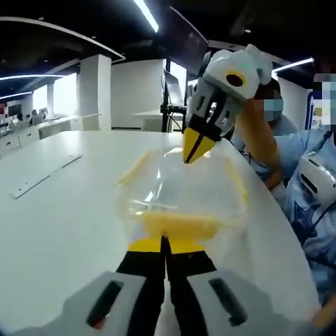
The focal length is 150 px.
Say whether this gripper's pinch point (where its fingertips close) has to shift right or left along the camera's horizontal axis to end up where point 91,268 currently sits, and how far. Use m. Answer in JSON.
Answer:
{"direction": "left", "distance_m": 0.080}

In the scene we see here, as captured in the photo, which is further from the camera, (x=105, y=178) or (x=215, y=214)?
(x=105, y=178)

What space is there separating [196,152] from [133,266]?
0.557 feet

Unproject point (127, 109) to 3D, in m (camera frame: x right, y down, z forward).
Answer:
(-1.394, -2.043, 4.743)

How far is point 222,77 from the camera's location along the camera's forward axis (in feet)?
0.51

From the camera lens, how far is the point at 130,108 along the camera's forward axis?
4.71m

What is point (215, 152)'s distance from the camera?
52.1 cm

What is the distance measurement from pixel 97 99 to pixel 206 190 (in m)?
4.47

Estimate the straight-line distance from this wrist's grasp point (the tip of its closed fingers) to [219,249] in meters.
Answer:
0.10

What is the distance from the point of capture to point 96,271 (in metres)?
0.12

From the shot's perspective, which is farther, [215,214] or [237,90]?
[215,214]

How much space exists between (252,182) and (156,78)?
4953 mm

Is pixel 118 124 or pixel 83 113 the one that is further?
pixel 118 124

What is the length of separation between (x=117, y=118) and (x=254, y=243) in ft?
17.95

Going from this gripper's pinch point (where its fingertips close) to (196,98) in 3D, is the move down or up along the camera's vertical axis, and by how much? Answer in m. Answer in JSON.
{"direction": "up", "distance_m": 0.151}

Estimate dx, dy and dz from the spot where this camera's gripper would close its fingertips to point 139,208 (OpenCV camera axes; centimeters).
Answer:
(-4.0, 1.8, 11.0)

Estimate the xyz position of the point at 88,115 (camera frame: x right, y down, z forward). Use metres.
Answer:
(-2.141, -1.415, 3.406)

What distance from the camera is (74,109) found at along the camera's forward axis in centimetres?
434.5

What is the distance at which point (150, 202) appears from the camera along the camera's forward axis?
0.25m

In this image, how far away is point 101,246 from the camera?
0.518 ft

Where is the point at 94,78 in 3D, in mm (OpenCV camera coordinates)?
(-2140, -2647, 3390)

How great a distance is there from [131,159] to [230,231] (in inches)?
13.47

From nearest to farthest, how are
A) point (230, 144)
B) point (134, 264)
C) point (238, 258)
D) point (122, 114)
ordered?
point (134, 264)
point (238, 258)
point (230, 144)
point (122, 114)

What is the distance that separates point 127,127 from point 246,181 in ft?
16.91

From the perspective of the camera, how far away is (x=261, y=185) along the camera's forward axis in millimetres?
314

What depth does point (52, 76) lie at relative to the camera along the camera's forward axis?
12.299 ft

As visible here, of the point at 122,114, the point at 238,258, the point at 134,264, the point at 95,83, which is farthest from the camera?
the point at 122,114
